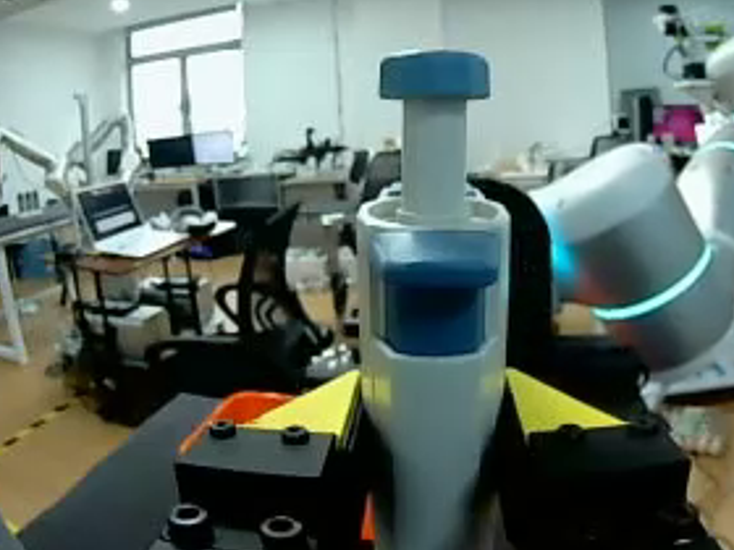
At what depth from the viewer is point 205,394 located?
1492 mm

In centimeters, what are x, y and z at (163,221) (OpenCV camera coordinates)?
(-92.4, -21.4, 240.9)

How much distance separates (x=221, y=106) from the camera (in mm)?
5578

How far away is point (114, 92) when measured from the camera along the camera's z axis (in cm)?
583.0

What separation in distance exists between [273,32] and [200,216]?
3.64 m

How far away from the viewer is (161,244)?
2100 mm

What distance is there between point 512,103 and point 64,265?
418.8 cm

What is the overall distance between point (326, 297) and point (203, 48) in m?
3.42

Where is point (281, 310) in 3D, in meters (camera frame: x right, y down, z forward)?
(-0.278, 0.120, 1.813)

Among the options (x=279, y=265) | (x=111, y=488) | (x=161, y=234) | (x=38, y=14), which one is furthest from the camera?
(x=38, y=14)

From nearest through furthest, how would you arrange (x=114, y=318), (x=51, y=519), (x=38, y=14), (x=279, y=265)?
(x=51, y=519) → (x=279, y=265) → (x=114, y=318) → (x=38, y=14)

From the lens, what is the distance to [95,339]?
2348 millimetres

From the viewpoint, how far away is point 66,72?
514.9cm

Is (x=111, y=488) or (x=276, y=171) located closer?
(x=111, y=488)

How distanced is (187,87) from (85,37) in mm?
1466

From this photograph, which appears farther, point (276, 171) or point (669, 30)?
point (276, 171)

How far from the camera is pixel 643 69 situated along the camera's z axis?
4555 millimetres

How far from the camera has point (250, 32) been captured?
5.32 m

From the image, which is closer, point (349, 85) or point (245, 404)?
point (245, 404)

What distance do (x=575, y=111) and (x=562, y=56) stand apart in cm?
54.5

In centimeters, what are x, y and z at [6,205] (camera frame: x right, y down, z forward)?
(-330.6, -45.6, 429.8)

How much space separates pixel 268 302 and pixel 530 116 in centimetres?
394.5

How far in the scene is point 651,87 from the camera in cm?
458.4
